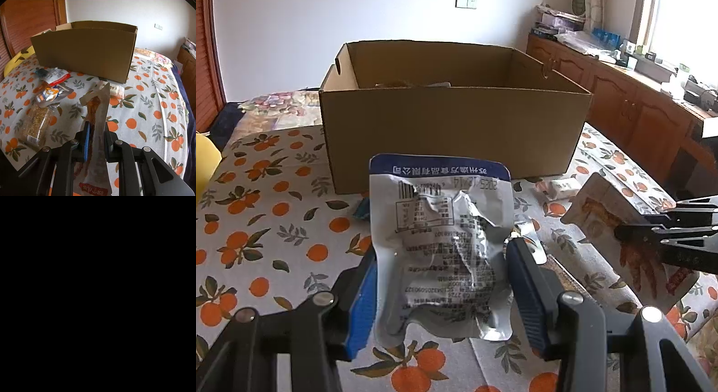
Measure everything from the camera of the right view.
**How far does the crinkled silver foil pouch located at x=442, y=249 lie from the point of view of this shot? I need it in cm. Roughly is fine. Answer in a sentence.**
In this image, the depth of the crinkled silver foil pouch located at x=442, y=249 is roughly 10 centimeters.

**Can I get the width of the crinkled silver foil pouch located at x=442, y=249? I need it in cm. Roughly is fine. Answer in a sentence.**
Edge to edge, the crinkled silver foil pouch located at x=442, y=249 spans 5 centimeters.

